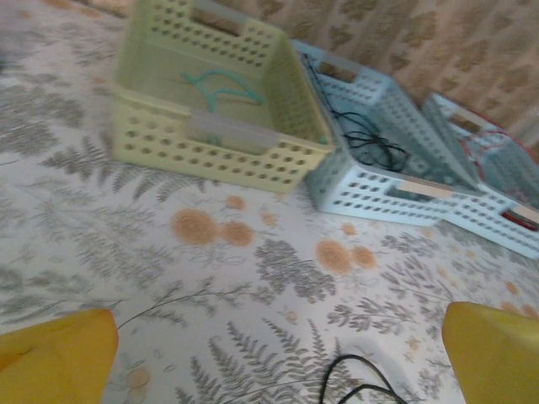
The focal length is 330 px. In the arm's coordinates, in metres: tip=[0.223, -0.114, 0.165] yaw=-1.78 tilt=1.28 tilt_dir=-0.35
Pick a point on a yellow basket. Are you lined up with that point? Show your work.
Yellow basket: pixel (275, 139)
Spot straight below the gripper: below the picture
Offset right in the picture: about 0.032 m
Offset up in the picture: about 0.207 m
Picture right, in the arm's axes = (cos(yaw), sin(yaw)) = (cos(-1.78), sin(-1.78)) = (-0.208, -0.978)
Picture up, in the arm's axes = (-sin(yaw), cos(yaw)) = (0.978, -0.208)
Move = offset right * picture right + offset up * picture up = 0.032 * (-0.208, -0.978) + 0.207 * (0.978, -0.208) = (0.196, -0.074) m
Target = tip + move = (0.223, -0.114) + (0.196, -0.074) = (0.419, -0.188) m
Distance to move = sqrt(0.196^2 + (-0.074)^2) = 0.210 m
Lined up (within 0.02 m)? 0.210 >= 0.02, so no
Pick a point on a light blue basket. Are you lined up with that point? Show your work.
Light blue basket: pixel (356, 191)
Spot straight below the gripper: below the picture
Offset right in the picture: about 0.143 m
Offset up in the picture: about 0.221 m
Picture right, in the arm's axes = (cos(yaw), sin(yaw)) = (cos(-1.78), sin(-1.78)) = (-0.208, -0.978)
Picture up, in the arm's axes = (-sin(yaw), cos(yaw)) = (0.978, -0.208)
Move = offset right * picture right + offset up * picture up = 0.143 * (-0.208, -0.978) + 0.221 * (0.978, -0.208) = (0.186, -0.186) m
Target = tip + move = (0.223, -0.114) + (0.186, -0.186) = (0.409, -0.300) m
Distance to move = sqrt(0.186^2 + (-0.186)^2) = 0.263 m
Lined up (within 0.02 m)? 0.263 >= 0.02, so no
